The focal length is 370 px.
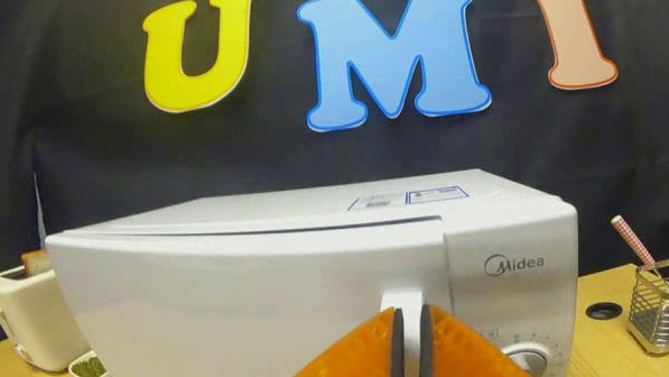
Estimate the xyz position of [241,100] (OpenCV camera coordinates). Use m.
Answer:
(-0.185, -0.188, 0.676)

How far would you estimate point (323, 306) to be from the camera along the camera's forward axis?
187 mm

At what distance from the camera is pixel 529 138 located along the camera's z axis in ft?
1.84

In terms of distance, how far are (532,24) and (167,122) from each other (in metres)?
0.76

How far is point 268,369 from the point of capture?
200 mm

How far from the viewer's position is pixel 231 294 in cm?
19.8

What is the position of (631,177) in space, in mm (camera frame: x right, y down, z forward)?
(533, -14, 508)

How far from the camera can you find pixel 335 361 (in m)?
0.11

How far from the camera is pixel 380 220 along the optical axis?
0.680ft

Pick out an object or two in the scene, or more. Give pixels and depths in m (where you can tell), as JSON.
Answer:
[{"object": "wire holder", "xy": [668, 305]}, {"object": "white vertical handle", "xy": [403, 300], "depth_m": 0.172}, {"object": "white microwave", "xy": [314, 278], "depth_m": 0.186}, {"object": "white toaster", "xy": [26, 318]}]

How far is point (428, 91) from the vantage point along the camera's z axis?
594 mm

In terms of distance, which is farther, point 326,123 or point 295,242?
point 326,123

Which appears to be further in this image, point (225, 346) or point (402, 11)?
point (402, 11)

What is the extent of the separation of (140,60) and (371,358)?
0.88m

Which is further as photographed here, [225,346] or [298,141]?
[298,141]

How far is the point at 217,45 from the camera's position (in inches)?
26.96

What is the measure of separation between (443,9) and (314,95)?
0.30m

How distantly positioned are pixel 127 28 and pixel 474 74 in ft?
2.75
